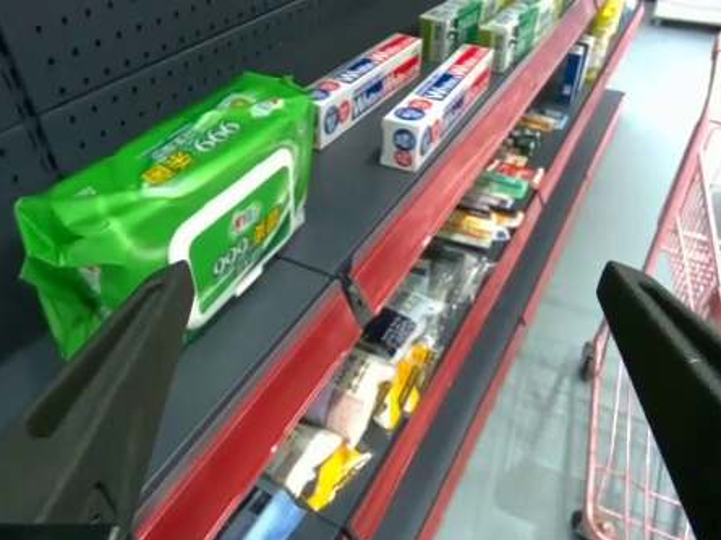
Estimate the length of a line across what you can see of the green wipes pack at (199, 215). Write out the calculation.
Actual span ~ 19.1 cm
Endpoints: (43, 303), (310, 153)
Span in pixels = sqrt((310 - 43)**2 + (303 - 153)**2) = 306 px
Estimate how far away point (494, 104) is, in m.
0.570
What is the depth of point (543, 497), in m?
1.213
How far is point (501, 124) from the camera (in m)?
0.589
